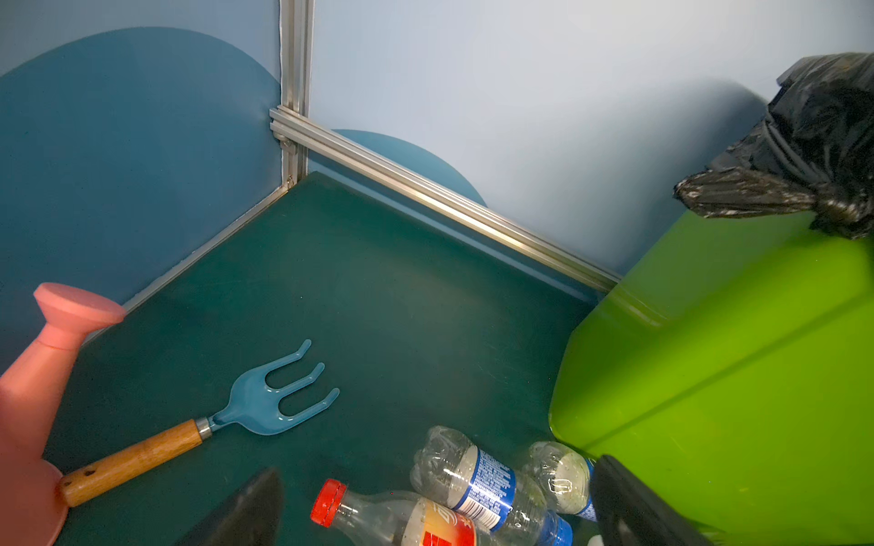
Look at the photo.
the pink watering can depth along approach from the gripper tips: 10.7 centimeters
the pink watering can side relative to gripper (left/right): left
